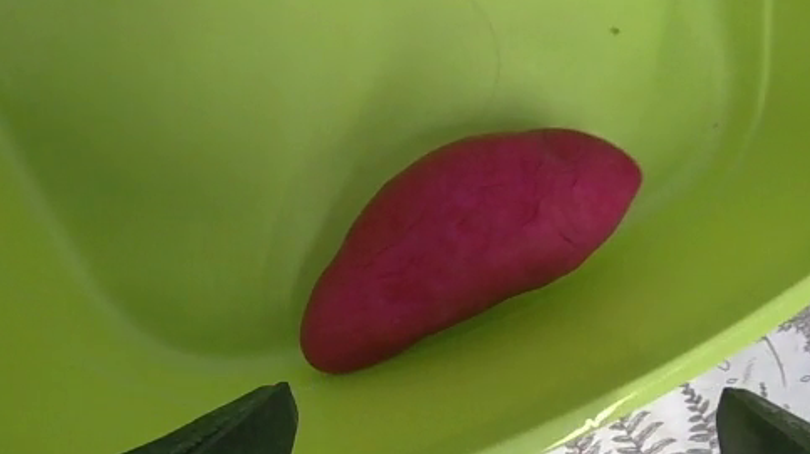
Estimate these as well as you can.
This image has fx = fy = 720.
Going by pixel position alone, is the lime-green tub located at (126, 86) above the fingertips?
Yes.
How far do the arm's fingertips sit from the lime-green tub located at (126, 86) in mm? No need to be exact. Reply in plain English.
152 millimetres, roughly.
